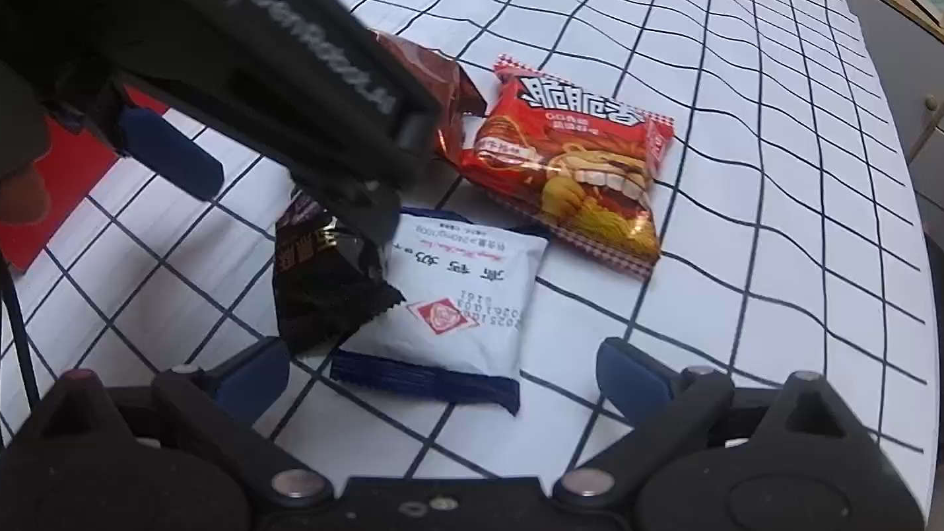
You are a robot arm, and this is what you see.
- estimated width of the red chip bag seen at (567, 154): 0.073 m
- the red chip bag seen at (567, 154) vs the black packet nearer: the black packet
